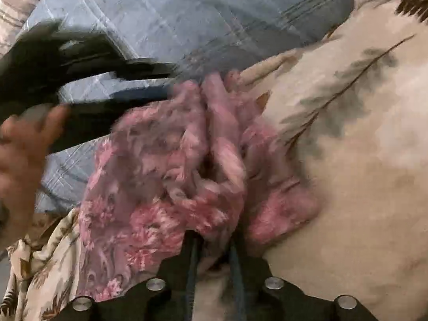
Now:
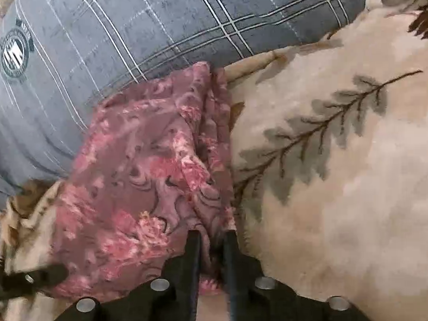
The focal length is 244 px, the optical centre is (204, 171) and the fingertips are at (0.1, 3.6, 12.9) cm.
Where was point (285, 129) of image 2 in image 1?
[320, 98]
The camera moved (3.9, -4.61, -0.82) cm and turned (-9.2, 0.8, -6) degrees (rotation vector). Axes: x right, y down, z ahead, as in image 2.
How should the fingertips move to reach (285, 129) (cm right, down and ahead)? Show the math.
Same point in image 1: (320, 98)
Lens distortion: too large to triangulate
Depth ≈ 17.1 cm
Right of the camera ≈ 5.9 cm
Down from the camera ≈ -3.1 cm
From the fingertips = (right, down, depth) − fingertips = (5.9, -3.1, 17.1) − (0.1, 3.6, 12.9) = (5.8, -6.7, 4.2) cm
Is that point where the fingertips would close? no
